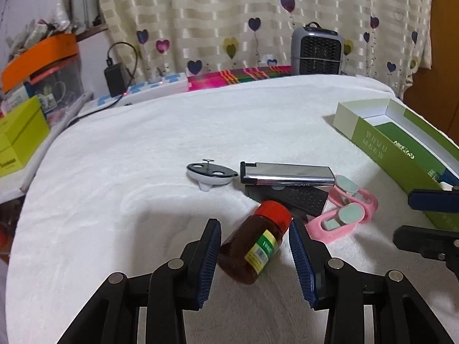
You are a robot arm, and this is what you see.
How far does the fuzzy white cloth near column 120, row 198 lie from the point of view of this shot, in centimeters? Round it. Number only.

17

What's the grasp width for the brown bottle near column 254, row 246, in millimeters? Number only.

27

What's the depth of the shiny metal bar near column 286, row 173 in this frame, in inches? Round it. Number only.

6

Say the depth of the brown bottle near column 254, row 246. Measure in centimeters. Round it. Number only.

11

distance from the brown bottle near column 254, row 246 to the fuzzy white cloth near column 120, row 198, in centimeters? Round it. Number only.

14

